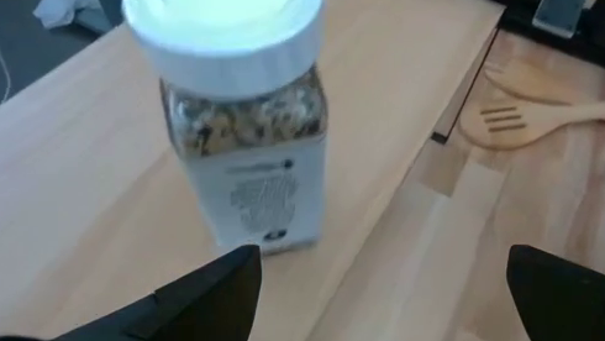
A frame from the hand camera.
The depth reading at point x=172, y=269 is 164 mm.
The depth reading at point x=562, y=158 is 387 mm.
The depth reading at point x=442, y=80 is 232 mm.
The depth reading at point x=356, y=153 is 200 mm.
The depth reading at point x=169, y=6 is 90 mm.
